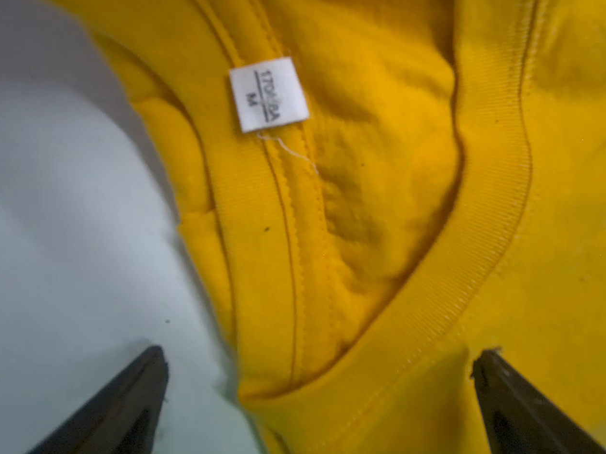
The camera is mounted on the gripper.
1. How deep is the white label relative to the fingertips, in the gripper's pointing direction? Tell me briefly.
About 21 millimeters.
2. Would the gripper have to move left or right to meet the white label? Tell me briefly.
From what I can see, left.
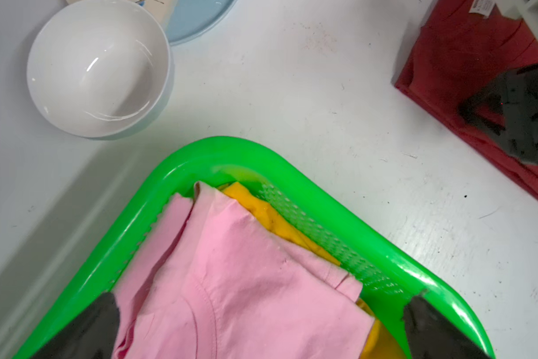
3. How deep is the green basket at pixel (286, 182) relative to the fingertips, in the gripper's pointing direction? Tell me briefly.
About 110 millimeters.
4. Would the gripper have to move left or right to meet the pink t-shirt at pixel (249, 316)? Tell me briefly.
From what I can see, left.
